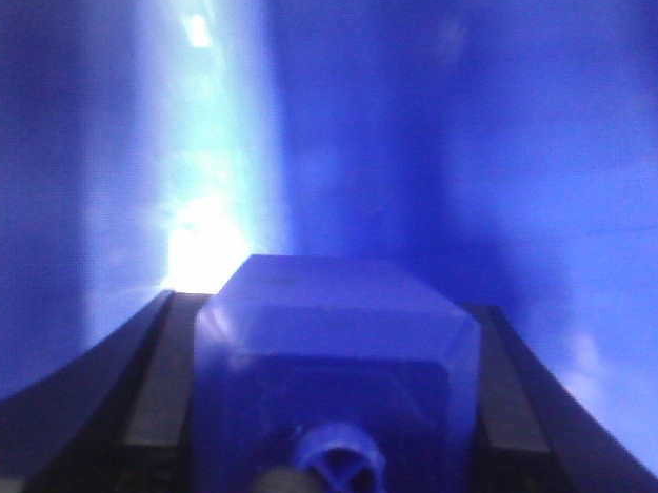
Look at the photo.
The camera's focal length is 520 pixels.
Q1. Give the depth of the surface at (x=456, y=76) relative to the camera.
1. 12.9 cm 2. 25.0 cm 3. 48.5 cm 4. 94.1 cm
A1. 2. 25.0 cm

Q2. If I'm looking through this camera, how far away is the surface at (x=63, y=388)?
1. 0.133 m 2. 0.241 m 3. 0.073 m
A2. 3. 0.073 m

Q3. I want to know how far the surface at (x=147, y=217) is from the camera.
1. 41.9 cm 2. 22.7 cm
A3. 2. 22.7 cm

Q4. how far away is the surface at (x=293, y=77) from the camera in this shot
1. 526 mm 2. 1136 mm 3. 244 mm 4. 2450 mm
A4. 3. 244 mm

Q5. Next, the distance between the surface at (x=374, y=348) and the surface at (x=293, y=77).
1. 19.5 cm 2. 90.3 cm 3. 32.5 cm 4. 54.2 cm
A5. 1. 19.5 cm

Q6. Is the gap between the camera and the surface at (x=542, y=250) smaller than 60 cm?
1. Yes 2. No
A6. 1. Yes

